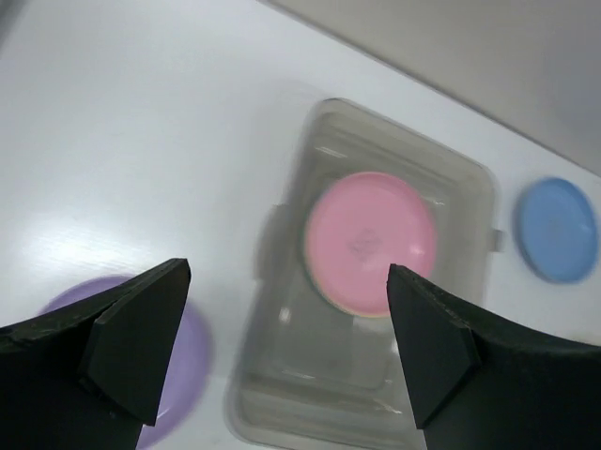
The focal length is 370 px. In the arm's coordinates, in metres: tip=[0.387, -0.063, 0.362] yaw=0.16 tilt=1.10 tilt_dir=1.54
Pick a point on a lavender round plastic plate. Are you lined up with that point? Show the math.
Lavender round plastic plate: pixel (191, 355)
Spot straight below the gripper: (201, 288)
Error right in the image ~ -0.009 m
Error up in the image ~ -0.083 m
Image right, in the arm's axes = (cos(yaw), sin(yaw)) = (cos(0.16), sin(0.16)) = (0.987, 0.159)
Image up, in the arm's axes = (-sin(yaw), cos(yaw)) = (-0.159, 0.987)
Move = error right * image right + error up * image up = -0.009 * (0.987, 0.159) + (-0.083) * (-0.159, 0.987) = (0.004, -0.083) m
Target = tip + move = (0.387, -0.063) + (0.004, -0.083) = (0.391, -0.146) m
Distance to move = sqrt(0.004**2 + (-0.083)**2) = 0.083 m
Lined up (within 0.02 m)? 0.083 >= 0.02, so no
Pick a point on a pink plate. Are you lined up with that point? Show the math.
Pink plate: pixel (370, 224)
Spot straight below the gripper: (201, 288)
Error right in the image ~ 0.222 m
Error up in the image ~ 0.091 m
Image right, in the arm's axes = (cos(yaw), sin(yaw)) = (cos(0.16), sin(0.16)) = (0.987, 0.159)
Image up, in the arm's axes = (-sin(yaw), cos(yaw)) = (-0.159, 0.987)
Move = error right * image right + error up * image up = 0.222 * (0.987, 0.159) + 0.091 * (-0.159, 0.987) = (0.205, 0.125) m
Target = tip + move = (0.387, -0.063) + (0.205, 0.125) = (0.592, 0.062) m
Distance to move = sqrt(0.205**2 + 0.125**2) = 0.240 m
Lined up (within 0.02 m)? 0.240 >= 0.02, so no
